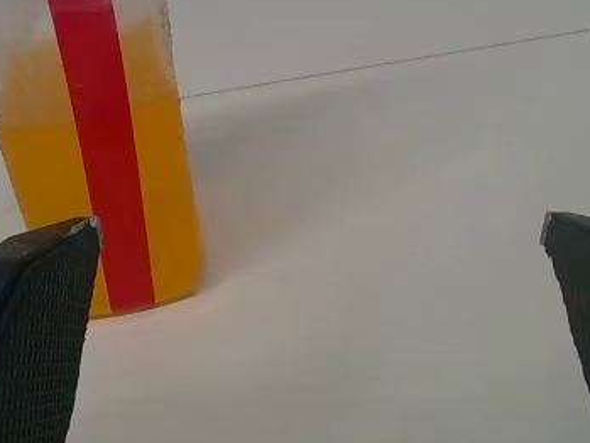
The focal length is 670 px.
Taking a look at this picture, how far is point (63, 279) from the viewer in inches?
3.38

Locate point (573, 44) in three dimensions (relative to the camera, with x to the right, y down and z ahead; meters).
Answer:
(0.120, -0.076, 0.288)

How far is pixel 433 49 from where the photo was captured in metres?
0.286

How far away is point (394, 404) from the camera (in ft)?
0.490

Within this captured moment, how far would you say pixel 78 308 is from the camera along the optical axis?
93 millimetres

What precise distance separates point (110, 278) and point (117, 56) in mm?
57

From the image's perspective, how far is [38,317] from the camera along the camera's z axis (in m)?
0.076

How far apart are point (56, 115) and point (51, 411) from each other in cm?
7.9

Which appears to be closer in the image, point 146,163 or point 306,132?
point 146,163

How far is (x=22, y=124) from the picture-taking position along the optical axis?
0.462 ft

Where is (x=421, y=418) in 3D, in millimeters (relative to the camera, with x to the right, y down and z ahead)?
(27, 42, 146)

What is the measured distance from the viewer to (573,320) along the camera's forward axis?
96mm

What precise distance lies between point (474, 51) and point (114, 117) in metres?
0.187

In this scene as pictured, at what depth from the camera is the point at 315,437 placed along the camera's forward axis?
0.143 metres

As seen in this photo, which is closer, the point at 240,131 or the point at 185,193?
the point at 185,193

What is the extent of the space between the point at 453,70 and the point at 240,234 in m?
0.129

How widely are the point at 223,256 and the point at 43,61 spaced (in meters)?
0.075

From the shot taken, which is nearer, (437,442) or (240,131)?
(437,442)

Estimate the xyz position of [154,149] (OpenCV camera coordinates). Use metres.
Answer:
(-0.032, -0.017, 0.154)

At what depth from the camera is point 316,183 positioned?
212 mm
